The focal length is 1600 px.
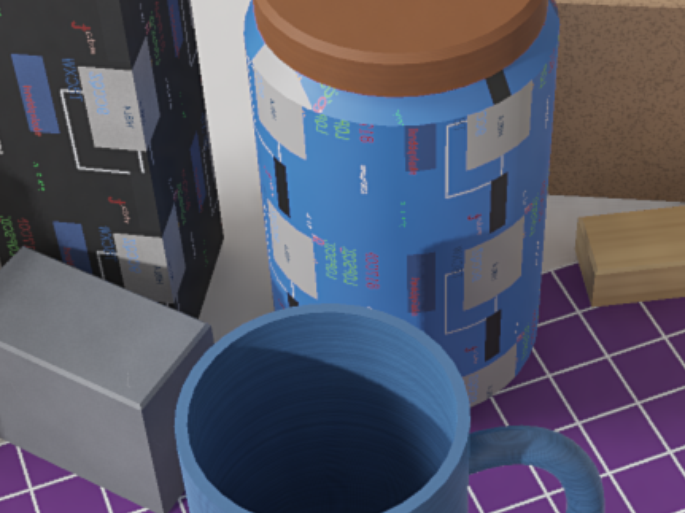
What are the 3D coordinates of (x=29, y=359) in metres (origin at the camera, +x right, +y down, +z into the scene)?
(-0.093, 0.031, 0.475)

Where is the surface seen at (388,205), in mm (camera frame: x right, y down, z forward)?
(13, -14, 446)

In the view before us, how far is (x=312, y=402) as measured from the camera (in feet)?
1.413

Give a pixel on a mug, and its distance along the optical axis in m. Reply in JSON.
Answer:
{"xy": [347, 456], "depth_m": 0.449}

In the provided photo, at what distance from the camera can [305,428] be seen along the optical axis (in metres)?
0.438

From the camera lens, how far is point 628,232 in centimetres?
55.2

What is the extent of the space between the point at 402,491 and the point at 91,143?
0.452 ft

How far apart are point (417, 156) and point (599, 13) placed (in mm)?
130

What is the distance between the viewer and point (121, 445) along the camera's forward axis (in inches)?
18.96

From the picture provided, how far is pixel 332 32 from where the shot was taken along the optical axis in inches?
16.55

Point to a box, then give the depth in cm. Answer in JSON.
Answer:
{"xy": [34, 97], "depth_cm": 46.6}

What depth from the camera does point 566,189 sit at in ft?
1.938

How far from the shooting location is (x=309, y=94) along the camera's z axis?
431 mm

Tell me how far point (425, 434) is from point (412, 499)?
5.8cm

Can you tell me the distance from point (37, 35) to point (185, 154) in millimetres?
83

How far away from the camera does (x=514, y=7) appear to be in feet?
1.392
